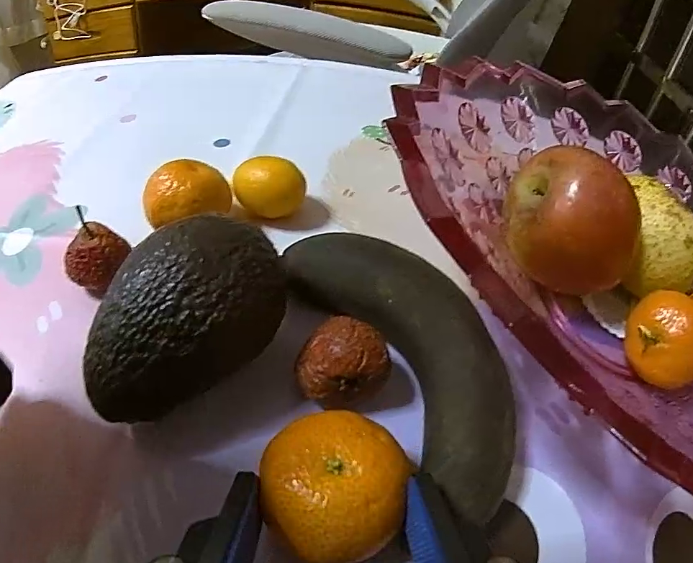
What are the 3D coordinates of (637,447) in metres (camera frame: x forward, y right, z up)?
(0.080, 0.068, -0.034)

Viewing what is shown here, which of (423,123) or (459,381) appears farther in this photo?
(423,123)

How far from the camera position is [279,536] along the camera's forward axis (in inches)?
4.06

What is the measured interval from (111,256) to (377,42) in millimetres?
366

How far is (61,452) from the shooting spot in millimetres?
129

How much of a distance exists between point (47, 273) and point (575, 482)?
25.7 centimetres

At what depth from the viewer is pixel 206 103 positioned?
0.976 ft

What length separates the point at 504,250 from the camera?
201 millimetres

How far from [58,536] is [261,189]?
0.167 metres

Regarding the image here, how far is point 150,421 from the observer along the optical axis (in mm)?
129

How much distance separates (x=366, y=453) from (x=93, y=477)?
9.9 cm

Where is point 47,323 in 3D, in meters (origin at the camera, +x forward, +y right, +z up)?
(0.164, -0.133, -0.013)

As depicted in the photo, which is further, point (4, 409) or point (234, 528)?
point (4, 409)

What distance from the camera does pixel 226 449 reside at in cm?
14.0

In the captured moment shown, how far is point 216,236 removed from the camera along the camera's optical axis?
13.5 cm

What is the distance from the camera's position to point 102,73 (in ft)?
1.133

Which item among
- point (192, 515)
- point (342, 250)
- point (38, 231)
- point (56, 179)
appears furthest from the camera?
point (56, 179)

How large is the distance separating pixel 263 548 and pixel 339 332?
7.6cm

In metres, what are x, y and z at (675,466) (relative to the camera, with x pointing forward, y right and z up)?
(0.080, 0.084, -0.041)

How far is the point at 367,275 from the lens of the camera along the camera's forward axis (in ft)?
0.544

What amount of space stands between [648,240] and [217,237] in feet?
0.636

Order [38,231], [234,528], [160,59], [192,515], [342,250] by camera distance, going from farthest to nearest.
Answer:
[160,59] → [38,231] → [342,250] → [192,515] → [234,528]
